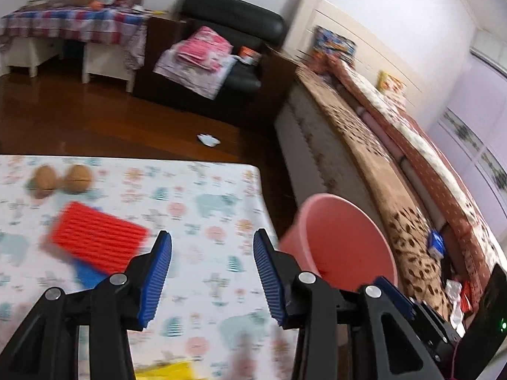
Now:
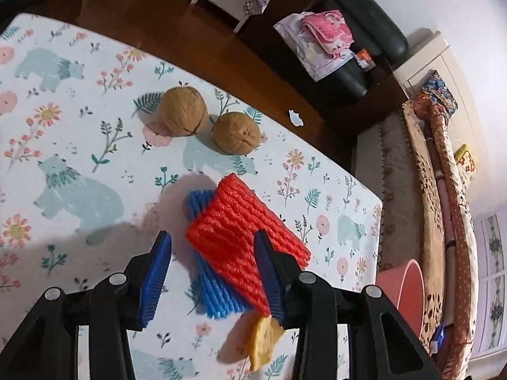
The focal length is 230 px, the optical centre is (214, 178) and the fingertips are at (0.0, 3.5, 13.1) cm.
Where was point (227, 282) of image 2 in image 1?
[89, 263]
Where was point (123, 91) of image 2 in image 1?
[17, 183]
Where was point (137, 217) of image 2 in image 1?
[37, 245]
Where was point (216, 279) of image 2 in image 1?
[83, 263]
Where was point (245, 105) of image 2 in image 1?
[87, 158]
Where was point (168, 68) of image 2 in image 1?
[38, 158]
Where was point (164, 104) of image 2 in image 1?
[37, 181]
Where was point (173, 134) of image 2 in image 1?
[47, 195]
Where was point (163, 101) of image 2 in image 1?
[33, 179]
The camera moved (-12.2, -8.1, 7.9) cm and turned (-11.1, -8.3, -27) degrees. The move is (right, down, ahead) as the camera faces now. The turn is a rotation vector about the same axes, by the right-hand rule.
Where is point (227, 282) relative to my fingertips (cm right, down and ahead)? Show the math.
Same point in image 1: (89, 263)
Lens distortion: significant, but it mostly cancels in the depth
With the camera's turn undone = (89, 263) rotated by (11.1, 8.3, 27) degrees = (119, 161)
Shift in y = 161 − 282 = -121 px
Pixels from centre = 161 − 178 = -17 px
Depth = (focal length × move down − pixels from centre × move ahead) / shift = (230 × (-8.1) − (-17) × 7.9) / (-121) = (-1863 − (-134.3)) / (-121) = -1728.7 / (-121) = 14.3 cm
Right of the camera ≈ 0.9 cm
Down from the camera ≈ 7.0 cm
From the fingertips = (right, down, depth) − fingertips = (0.9, 7.0, 14.3) − (0.0, 3.5, 13.1) = (0.9, 3.5, 1.2) cm
Is that point where the fingertips would close? no
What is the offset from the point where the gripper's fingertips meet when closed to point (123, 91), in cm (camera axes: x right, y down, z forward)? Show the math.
Same point in image 1: (17, 183)
Lens distortion: too large to triangulate
Estimated depth ≈ 16.5 cm
Right of the camera ≈ -7.3 cm
Down from the camera ≈ -7.0 cm
From the fingertips = (right, down, depth) − fingertips = (-7.3, -7.0, 16.5) − (0.0, 3.5, 13.1) = (-7.3, -10.5, 3.4) cm
Is that point where the fingertips would close? no
